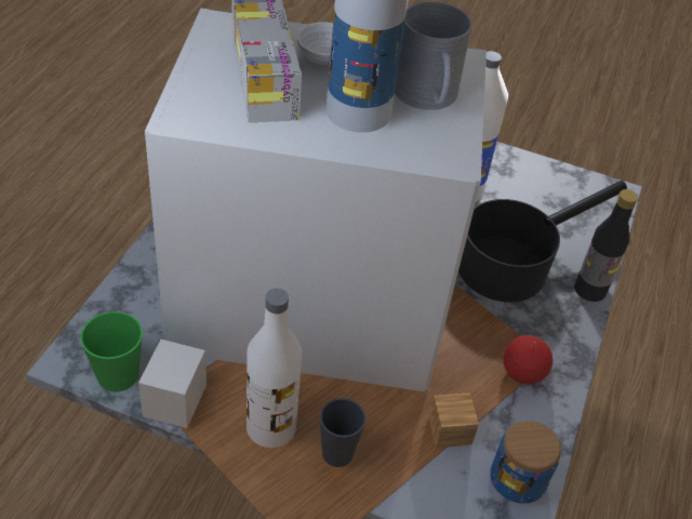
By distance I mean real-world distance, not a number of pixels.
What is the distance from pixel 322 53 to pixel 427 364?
502 mm

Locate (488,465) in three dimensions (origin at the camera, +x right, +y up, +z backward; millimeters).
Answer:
(216, -313, -1408)

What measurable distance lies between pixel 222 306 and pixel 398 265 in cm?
29.0

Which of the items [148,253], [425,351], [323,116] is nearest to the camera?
[323,116]

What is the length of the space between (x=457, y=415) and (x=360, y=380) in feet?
0.59

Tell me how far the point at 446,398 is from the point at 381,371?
0.380 feet

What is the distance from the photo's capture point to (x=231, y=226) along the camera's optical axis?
4.194 ft

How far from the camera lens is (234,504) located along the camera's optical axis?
7.330 feet

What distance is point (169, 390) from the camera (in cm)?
134.7

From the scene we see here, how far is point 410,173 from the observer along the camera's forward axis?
1.17 metres

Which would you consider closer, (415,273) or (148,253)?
(415,273)

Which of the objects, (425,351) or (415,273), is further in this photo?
(425,351)

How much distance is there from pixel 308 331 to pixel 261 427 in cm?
16.3

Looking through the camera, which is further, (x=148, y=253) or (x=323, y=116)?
(x=148, y=253)

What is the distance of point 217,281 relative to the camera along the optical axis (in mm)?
1364

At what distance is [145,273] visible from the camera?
1619 mm

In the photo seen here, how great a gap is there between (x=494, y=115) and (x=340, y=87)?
559 mm

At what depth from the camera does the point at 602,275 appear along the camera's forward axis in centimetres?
161.0

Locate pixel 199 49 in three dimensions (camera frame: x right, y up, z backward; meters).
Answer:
(-0.207, 0.298, -1.316)

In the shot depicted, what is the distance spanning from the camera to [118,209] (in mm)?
2895

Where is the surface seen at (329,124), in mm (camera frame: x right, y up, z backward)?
(-22, 177, -1222)

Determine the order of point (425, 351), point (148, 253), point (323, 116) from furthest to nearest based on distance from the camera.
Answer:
point (148, 253), point (425, 351), point (323, 116)

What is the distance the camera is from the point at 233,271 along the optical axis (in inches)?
52.94
